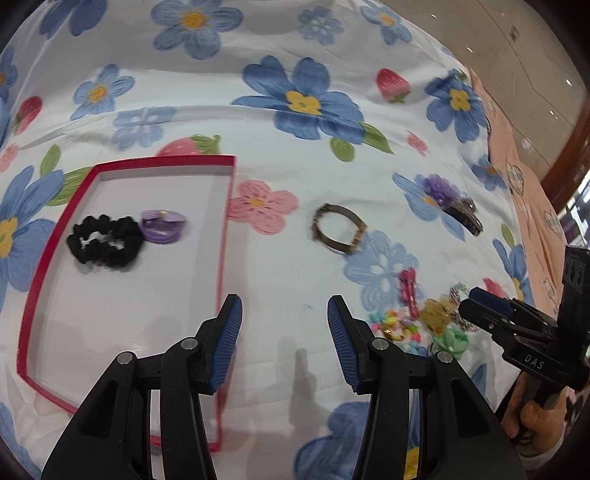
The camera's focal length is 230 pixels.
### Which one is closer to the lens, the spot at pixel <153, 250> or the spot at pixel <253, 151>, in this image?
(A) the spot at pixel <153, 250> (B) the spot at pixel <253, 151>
A

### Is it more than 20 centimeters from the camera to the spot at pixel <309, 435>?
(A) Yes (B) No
B

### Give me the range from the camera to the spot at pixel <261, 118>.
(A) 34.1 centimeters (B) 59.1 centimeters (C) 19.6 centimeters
A

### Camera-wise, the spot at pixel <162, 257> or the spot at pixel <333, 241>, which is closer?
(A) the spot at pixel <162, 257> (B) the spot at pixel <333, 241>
A

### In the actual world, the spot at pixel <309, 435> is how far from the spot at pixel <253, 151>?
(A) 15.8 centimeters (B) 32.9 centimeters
B

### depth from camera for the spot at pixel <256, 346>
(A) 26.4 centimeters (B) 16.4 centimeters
B

